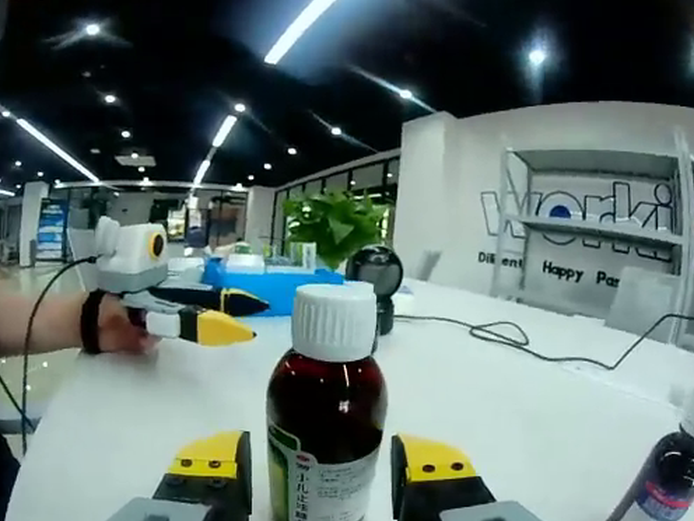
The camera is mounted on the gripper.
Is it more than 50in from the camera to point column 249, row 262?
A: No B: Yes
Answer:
A
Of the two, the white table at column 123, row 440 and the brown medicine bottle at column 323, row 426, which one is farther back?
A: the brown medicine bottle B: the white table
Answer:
B
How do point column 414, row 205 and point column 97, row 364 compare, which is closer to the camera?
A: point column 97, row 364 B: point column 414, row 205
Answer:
A
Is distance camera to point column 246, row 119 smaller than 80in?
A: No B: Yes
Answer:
A
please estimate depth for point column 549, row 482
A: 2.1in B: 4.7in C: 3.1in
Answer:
B
